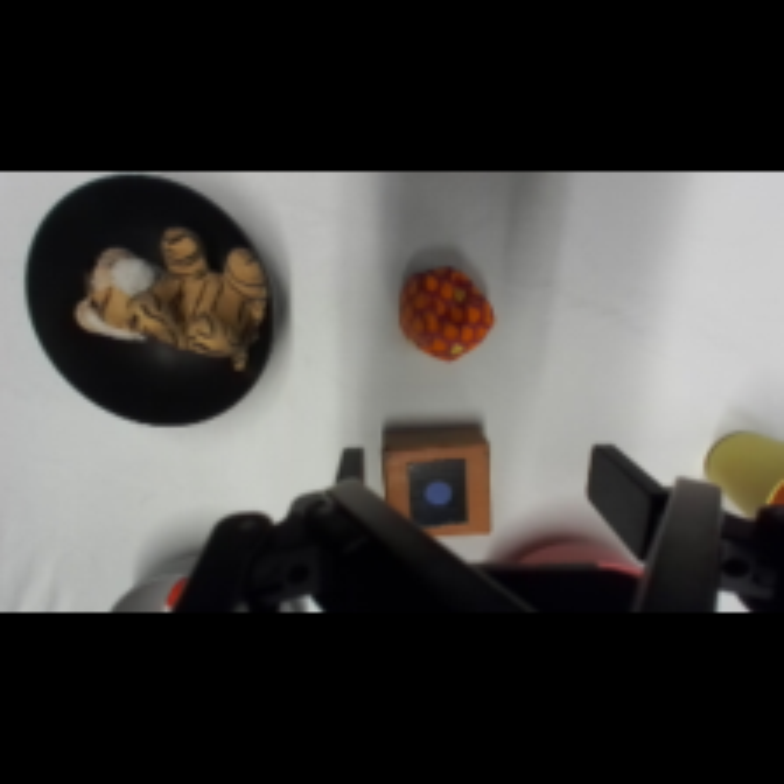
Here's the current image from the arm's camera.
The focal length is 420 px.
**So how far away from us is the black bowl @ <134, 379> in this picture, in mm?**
around 347 millimetres

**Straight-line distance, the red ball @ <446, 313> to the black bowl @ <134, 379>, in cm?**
around 25.8 centimetres

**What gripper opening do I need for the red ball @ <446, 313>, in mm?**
around 68 millimetres

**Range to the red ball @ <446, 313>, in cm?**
around 31.2 centimetres

